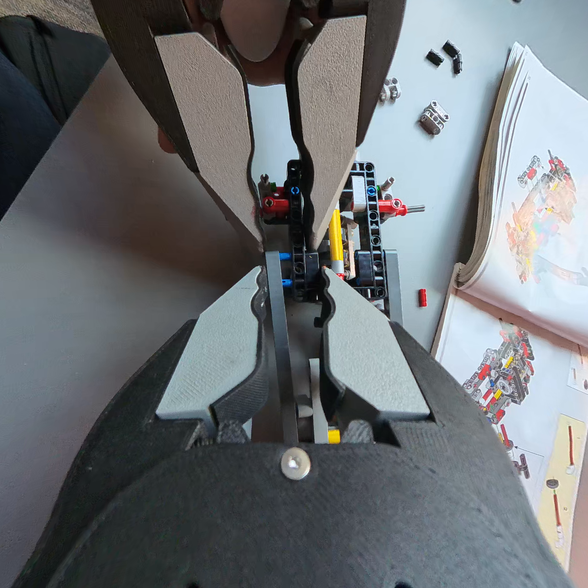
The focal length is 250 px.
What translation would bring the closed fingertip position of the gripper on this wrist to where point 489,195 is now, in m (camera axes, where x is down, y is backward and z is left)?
(-0.073, -0.066, -0.174)

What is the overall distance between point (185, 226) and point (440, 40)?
30.3 cm

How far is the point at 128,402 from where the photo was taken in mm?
65

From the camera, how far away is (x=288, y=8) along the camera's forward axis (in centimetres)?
9.2

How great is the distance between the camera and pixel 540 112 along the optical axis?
0.826ft

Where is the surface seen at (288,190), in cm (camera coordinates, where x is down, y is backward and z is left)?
(-6.3, -15.0, 0.4)

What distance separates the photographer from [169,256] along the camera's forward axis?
17.1 centimetres

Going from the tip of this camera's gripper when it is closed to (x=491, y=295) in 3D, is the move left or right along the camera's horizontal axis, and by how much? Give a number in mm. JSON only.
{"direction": "right", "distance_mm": 169}

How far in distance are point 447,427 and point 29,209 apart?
0.238 meters

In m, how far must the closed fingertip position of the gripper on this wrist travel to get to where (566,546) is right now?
0.363

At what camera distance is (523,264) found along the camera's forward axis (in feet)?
0.712

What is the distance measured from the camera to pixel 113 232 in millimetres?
163

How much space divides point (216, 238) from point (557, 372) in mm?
339

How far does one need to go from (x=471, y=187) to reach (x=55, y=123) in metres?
0.409

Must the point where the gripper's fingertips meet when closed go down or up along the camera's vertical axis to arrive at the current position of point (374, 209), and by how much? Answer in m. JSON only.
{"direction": "up", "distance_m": 0.040}

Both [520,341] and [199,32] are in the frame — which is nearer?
[199,32]

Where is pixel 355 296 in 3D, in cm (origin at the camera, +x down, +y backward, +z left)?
(0.1, -10.8, -2.7)

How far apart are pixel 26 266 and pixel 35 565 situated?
6.88 inches

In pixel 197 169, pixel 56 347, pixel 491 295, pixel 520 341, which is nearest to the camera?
pixel 197 169

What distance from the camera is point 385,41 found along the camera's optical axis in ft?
0.282

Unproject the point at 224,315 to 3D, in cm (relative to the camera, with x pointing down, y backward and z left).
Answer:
(0.8, -9.6, 2.7)

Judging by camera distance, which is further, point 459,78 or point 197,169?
point 459,78

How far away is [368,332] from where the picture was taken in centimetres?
8.9

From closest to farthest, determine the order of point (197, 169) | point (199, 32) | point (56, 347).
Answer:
point (199, 32)
point (197, 169)
point (56, 347)

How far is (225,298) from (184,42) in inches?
3.39

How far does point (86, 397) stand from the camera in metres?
0.154
